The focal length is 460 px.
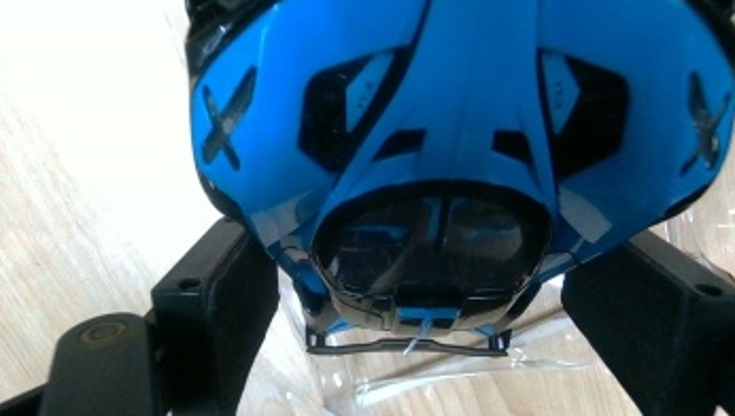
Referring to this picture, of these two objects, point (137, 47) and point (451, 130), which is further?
point (137, 47)

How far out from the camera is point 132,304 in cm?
21.3

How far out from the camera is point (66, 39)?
7.12 inches

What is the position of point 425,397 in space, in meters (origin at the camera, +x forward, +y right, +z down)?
(0.250, 0.032, 0.104)

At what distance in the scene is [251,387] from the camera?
23.3cm

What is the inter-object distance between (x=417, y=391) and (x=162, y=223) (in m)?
0.156

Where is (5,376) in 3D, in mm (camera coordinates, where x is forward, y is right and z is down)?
(214, -168, 79)

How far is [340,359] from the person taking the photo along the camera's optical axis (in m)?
0.236

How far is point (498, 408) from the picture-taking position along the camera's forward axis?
259mm

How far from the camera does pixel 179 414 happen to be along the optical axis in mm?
71

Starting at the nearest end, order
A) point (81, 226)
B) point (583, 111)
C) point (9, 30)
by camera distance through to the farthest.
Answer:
point (583, 111) < point (9, 30) < point (81, 226)

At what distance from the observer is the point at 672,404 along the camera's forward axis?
6.9cm

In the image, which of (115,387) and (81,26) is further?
(81,26)

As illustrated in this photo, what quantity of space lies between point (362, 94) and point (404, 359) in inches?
8.45

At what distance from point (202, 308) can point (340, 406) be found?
20.0cm

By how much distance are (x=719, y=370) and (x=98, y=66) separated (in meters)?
0.213

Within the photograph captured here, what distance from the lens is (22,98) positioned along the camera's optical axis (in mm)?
184
